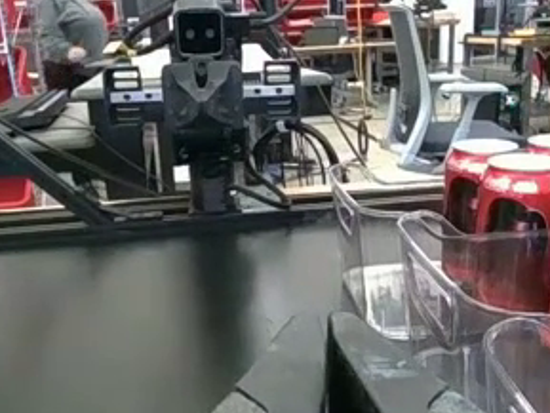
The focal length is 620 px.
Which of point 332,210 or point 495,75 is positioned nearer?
point 332,210

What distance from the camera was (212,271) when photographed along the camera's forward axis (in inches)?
25.43

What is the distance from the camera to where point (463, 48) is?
5186 millimetres

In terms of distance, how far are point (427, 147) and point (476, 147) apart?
2325 millimetres

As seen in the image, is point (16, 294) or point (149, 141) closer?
point (16, 294)

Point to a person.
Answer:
(63, 12)

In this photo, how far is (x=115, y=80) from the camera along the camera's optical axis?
1.949 feet

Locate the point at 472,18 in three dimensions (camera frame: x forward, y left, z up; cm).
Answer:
(520.1, -162.6, 154.5)

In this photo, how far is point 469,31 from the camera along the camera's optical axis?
5212 mm

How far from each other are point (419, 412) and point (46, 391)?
16.74 inches

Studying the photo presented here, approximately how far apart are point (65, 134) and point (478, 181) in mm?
817

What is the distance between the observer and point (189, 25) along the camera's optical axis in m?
0.594

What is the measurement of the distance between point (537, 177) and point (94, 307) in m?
0.397

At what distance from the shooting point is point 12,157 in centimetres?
72.0

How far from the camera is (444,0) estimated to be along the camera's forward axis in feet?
17.033

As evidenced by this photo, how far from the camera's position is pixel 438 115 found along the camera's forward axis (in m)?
2.804

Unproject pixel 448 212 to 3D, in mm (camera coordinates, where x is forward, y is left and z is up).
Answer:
(562, -156, -6)

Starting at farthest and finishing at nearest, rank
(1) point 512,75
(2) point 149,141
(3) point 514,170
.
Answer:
(1) point 512,75
(2) point 149,141
(3) point 514,170
